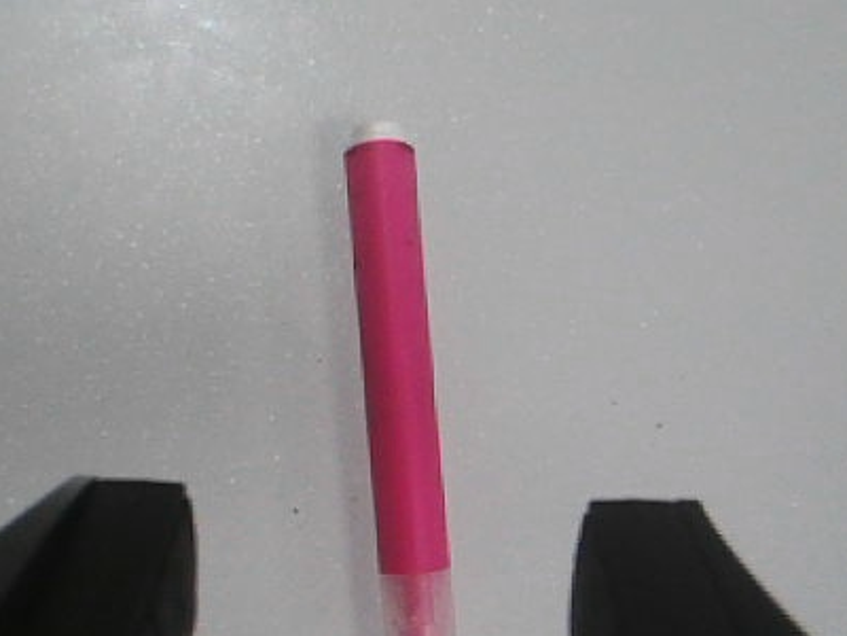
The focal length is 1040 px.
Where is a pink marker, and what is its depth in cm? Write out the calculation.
Location: (380, 164)
Opposite edges: (370, 440), (437, 434)
Span in the image = sqrt((437 - 370)^2 + (440 - 434)^2) = 67 px
Actual span: about 1.4 cm
Distance from the camera = focal length * actual span / span in the image = 1040 * 1.4 / 67 = 21.7 cm
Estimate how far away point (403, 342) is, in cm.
22.0
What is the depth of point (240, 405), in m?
0.229
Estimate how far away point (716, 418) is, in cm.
23.9
